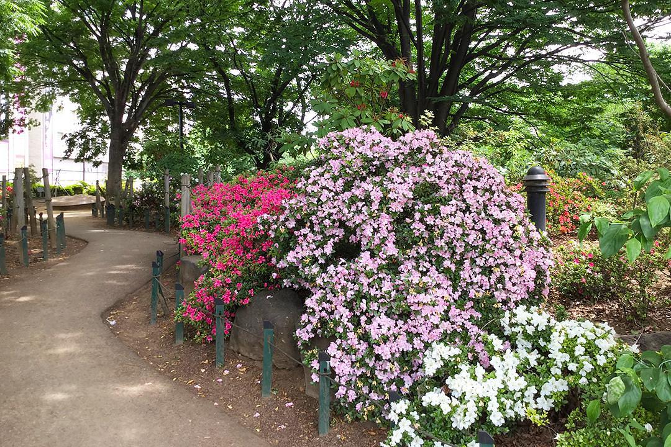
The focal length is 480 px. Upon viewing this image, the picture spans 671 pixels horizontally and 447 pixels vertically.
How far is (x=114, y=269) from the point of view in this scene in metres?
8.45

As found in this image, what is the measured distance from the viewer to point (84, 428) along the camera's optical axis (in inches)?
146

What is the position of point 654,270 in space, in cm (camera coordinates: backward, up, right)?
(-490, -48, 327)

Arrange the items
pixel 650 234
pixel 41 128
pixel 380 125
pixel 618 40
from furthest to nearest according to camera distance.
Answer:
pixel 41 128
pixel 618 40
pixel 380 125
pixel 650 234

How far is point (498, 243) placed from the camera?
13.2 feet

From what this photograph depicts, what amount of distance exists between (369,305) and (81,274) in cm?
628

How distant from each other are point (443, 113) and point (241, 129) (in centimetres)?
781

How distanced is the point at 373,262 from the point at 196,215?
14.9 ft

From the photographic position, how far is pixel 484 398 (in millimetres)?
3070

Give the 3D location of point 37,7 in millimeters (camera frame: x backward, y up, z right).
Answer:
(-8969, 4069, -5599)

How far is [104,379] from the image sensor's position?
4.56 m

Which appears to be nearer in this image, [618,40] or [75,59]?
[618,40]

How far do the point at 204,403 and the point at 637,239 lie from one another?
3677 millimetres

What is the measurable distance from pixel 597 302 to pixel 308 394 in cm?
322

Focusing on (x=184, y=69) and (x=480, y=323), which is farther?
(x=184, y=69)

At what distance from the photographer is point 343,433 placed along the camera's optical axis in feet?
12.1

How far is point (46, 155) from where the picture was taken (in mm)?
35531

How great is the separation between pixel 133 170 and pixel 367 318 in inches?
758

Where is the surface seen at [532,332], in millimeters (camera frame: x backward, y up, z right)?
(-3426, -783, 1416)

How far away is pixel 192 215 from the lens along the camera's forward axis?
7.62 meters

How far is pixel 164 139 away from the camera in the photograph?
16.6 meters

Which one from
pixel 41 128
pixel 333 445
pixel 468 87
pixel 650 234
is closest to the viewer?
pixel 650 234

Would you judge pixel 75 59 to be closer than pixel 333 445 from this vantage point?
No
